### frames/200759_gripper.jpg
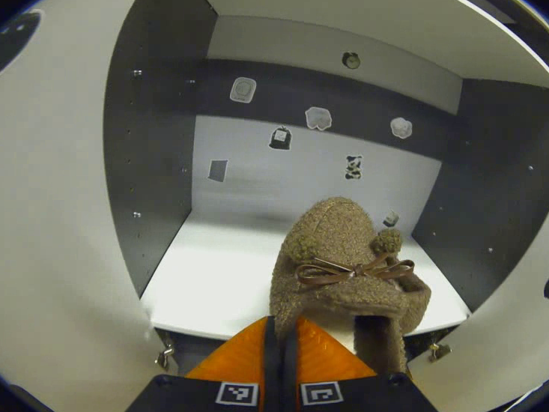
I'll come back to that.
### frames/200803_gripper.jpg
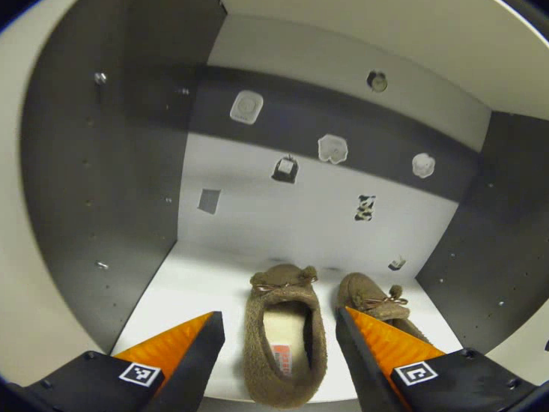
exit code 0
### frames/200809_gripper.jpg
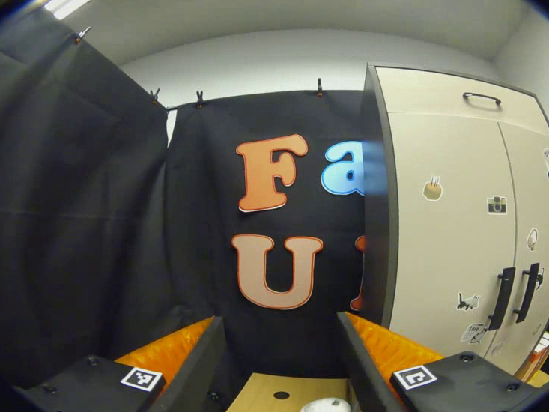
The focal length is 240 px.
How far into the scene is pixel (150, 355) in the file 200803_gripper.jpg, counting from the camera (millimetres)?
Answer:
78
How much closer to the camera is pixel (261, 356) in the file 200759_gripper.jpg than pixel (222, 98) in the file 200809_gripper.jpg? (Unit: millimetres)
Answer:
955
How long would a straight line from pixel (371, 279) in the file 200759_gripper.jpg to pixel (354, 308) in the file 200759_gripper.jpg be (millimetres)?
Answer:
23
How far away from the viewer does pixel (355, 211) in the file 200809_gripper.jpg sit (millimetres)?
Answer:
827
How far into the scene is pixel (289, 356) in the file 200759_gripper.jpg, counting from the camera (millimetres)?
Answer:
86
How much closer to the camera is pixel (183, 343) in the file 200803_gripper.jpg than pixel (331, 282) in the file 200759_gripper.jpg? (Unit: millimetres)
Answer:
31
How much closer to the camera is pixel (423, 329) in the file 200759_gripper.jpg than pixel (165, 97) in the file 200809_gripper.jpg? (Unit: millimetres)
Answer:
838
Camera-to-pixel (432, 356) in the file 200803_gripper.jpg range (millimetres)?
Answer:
69
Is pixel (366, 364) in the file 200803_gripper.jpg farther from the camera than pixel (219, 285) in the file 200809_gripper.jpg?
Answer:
No
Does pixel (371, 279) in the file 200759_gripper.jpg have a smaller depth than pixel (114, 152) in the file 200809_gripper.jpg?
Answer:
Yes
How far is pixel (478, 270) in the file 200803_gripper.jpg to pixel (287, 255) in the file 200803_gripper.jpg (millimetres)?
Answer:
368
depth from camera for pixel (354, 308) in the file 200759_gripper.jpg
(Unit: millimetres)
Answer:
111
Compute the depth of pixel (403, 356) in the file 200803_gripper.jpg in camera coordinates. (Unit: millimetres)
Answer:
76
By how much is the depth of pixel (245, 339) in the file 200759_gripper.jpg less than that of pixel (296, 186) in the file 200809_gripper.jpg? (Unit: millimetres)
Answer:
770
